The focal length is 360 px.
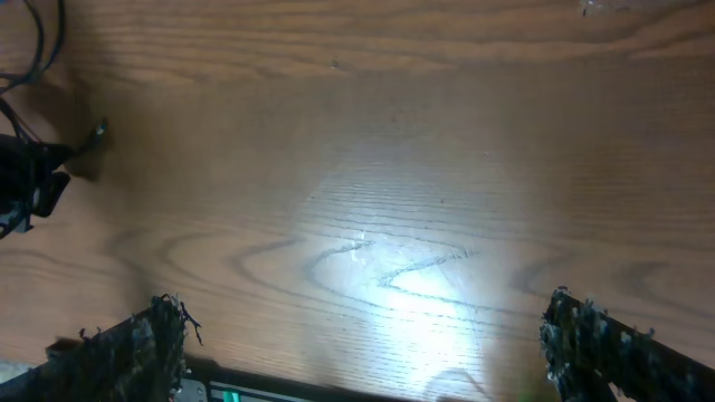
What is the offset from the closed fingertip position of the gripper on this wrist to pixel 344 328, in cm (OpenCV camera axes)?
(-1.1, 12.1, 34.2)

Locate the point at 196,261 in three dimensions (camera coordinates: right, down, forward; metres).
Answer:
(-0.207, 0.082, 0.472)

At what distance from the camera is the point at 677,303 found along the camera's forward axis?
0.34 m

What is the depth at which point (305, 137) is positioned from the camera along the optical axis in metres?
0.39

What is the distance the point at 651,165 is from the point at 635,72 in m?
0.08

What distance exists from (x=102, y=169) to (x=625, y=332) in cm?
56.6

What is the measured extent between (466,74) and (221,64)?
0.26m

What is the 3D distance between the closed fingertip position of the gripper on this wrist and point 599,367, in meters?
0.06

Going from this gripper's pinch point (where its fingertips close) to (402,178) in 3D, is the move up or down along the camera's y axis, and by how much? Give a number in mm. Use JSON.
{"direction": "up", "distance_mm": 57}

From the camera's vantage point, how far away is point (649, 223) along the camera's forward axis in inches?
12.84

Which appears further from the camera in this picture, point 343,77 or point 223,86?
point 223,86

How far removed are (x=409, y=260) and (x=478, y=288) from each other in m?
0.08

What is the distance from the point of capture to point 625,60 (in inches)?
11.94

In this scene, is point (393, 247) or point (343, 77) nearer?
point (343, 77)

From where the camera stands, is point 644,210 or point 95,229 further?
point 95,229

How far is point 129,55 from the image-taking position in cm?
42.7

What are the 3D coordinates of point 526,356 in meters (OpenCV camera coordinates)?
(0.185, 0.168, 0.385)

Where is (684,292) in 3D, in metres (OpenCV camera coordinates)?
(0.305, 0.085, 0.331)

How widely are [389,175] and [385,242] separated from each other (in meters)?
0.07

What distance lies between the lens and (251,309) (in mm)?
466

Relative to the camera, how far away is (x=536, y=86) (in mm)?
325

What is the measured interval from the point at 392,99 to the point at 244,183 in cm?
19.7

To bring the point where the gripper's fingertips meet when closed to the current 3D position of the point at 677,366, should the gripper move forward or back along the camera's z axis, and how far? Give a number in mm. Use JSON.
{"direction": "back", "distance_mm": 36}

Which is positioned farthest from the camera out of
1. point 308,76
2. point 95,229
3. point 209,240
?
point 95,229

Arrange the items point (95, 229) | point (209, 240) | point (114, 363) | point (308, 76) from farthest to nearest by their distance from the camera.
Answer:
point (95, 229)
point (209, 240)
point (308, 76)
point (114, 363)

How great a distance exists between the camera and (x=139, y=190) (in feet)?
1.54

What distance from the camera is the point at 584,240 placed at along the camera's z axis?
344 millimetres
